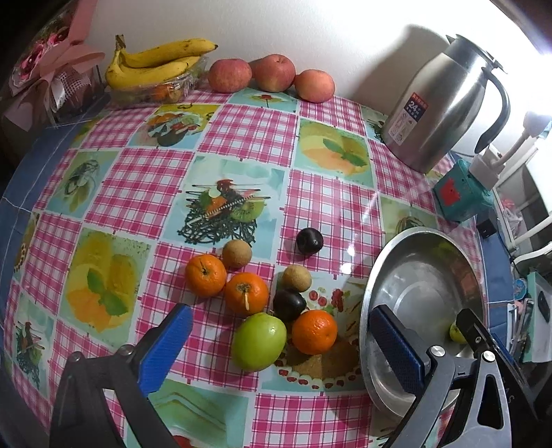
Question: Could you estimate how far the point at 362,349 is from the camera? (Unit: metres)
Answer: approximately 0.14 metres

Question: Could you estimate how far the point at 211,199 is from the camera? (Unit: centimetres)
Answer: approximately 23 centimetres

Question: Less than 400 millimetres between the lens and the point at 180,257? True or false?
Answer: true

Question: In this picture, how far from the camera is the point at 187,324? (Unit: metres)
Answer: approximately 0.10 metres

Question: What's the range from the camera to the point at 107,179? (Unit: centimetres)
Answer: approximately 22 centimetres

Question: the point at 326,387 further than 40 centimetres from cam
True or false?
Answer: false

